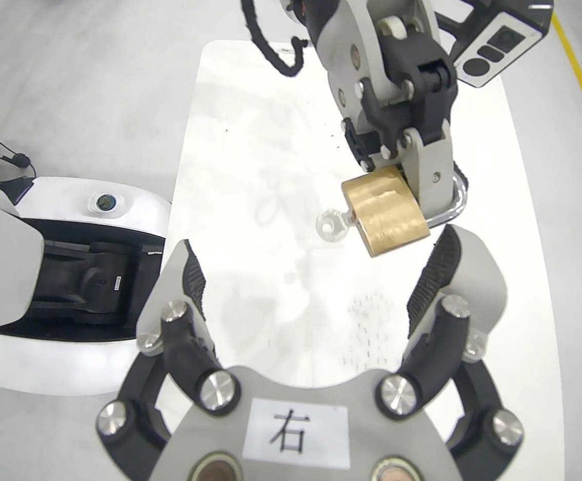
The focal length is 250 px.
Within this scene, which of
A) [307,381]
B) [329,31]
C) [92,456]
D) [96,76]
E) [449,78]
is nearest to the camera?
[449,78]

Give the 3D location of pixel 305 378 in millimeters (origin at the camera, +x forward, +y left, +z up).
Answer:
(328, -20, -183)

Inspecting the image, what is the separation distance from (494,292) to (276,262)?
0.980 feet

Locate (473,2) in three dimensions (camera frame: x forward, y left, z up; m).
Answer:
(0.126, -0.114, 0.149)

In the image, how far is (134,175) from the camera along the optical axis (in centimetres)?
118.1

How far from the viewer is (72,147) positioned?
1.204 metres

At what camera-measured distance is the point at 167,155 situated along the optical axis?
119.8 centimetres

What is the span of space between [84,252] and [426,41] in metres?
0.967

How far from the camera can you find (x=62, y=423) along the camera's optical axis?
0.923m

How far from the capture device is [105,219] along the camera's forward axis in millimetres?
741

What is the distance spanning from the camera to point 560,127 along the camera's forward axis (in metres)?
1.274

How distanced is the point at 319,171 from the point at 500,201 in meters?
0.306

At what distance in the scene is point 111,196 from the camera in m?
0.776

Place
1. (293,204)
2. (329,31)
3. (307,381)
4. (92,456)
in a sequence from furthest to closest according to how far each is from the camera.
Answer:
(92,456) > (293,204) > (307,381) > (329,31)

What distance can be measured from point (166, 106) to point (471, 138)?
4.634 ft

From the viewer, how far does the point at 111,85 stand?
127.9 cm

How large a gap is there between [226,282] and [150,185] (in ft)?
3.477

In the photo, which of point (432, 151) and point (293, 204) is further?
point (293, 204)

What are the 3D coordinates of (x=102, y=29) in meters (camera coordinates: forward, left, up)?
(1.366, 1.215, 1.339)

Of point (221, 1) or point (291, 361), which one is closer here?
point (291, 361)

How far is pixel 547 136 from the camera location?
1.257 m

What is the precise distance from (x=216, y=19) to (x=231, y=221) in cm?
170.8

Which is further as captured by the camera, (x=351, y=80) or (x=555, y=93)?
(x=555, y=93)
